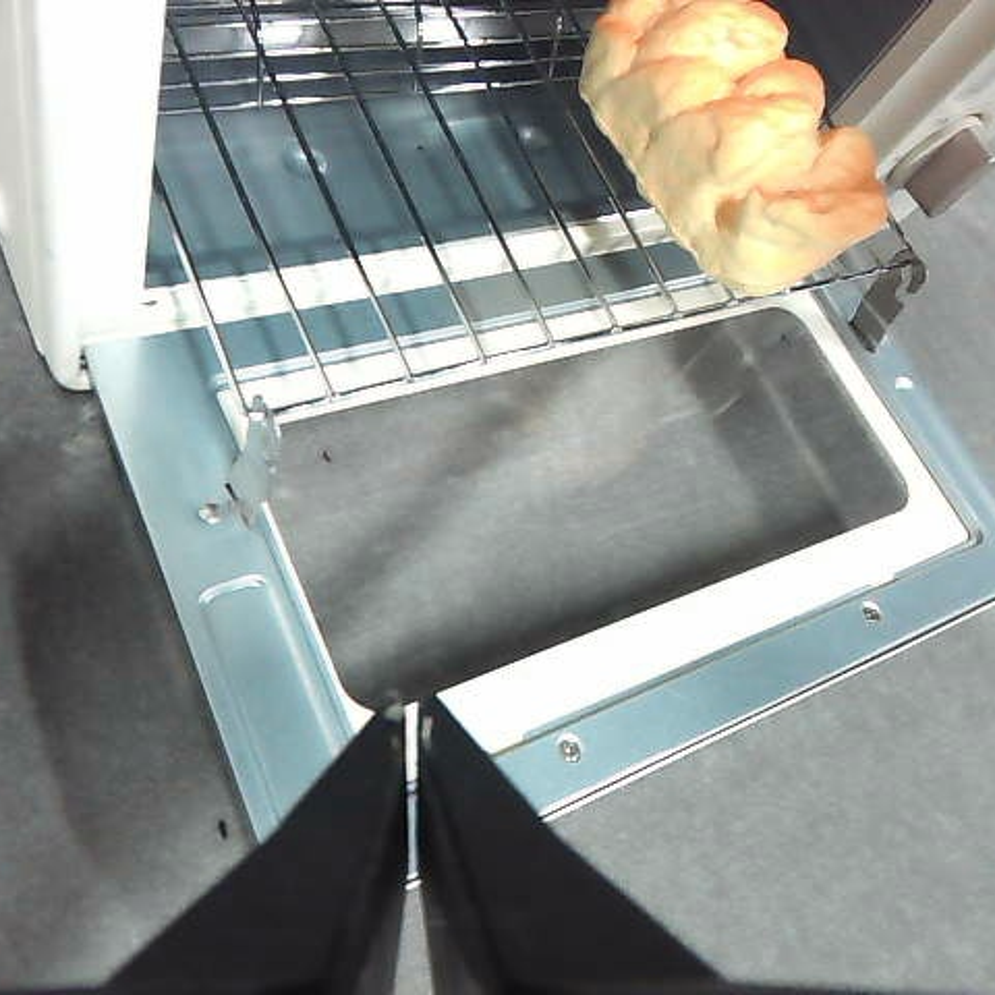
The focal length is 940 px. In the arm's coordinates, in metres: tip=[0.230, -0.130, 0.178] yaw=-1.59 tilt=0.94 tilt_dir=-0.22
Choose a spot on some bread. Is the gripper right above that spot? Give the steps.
Bread: at (695, 92)
Spot straight below the gripper: (262, 907)
Gap right in the picture: about 0.099 m
Gap up in the picture: about 0.218 m
Picture right, in the arm's axes = (cos(yaw), sin(yaw)) = (cos(-1.59), sin(-1.59)) = (-0.019, -1.000)
Picture up, in the arm's axes = (-sin(yaw), cos(yaw)) = (1.000, -0.019)
Move = gap right * picture right + gap up * picture up = 0.099 * (-0.019, -1.000) + 0.218 * (1.000, -0.019) = (0.216, -0.103) m
Goal = tip + move = (0.230, -0.130) + (0.216, -0.103) = (0.446, -0.233) m
Distance to move = sqrt(0.216^2 + (-0.103)^2) = 0.239 m
Lined up (within 0.02 m)? 0.239 >= 0.02, so no
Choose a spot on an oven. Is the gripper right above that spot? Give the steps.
Oven: at (455, 440)
Spot straight below the gripper: (262, 907)
Gap right in the picture: about 0.055 m
Gap up in the picture: about 0.156 m
Picture right, in the arm's axes = (cos(yaw), sin(yaw)) = (cos(-1.59), sin(-1.59)) = (-0.019, -1.000)
Picture up, in the arm's axes = (-sin(yaw), cos(yaw)) = (1.000, -0.019)
Move = gap right * picture right + gap up * picture up = 0.055 * (-0.019, -1.000) + 0.156 * (1.000, -0.019) = (0.155, -0.058) m
Goal = tip + move = (0.230, -0.130) + (0.155, -0.058) = (0.385, -0.188) m
Distance to move = sqrt(0.155^2 + (-0.058)^2) = 0.165 m
Lined up (within 0.02 m)? 0.165 >= 0.02, so no
